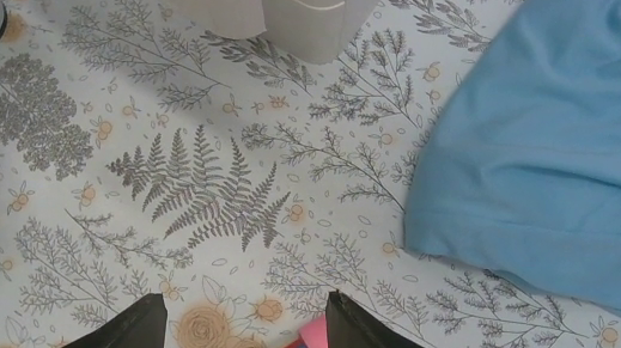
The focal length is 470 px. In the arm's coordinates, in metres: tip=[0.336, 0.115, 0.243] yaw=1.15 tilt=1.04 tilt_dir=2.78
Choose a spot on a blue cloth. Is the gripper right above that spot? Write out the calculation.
Blue cloth: at (521, 193)
Going straight down, the gripper lands at: (276, 314)
Gap right in the picture ~ 0.170 m
Gap up in the picture ~ 0.082 m
Picture right, in the arm's axes = (cos(yaw), sin(yaw)) = (cos(1.15), sin(1.15)) = (0.408, 0.913)
Picture up, in the arm's axes = (-sin(yaw), cos(yaw)) = (-0.913, 0.408)
Move = gap right * picture right + gap up * picture up = 0.170 * (0.408, 0.913) + 0.082 * (-0.913, 0.408) = (-0.006, 0.189) m
Target = tip + move = (0.336, 0.115) + (-0.006, 0.189) = (0.330, 0.304) m
Length of the move = sqrt((-0.006)**2 + 0.189**2) = 0.189 m
Lined up (within 0.02 m)? 0.189 >= 0.02, so no
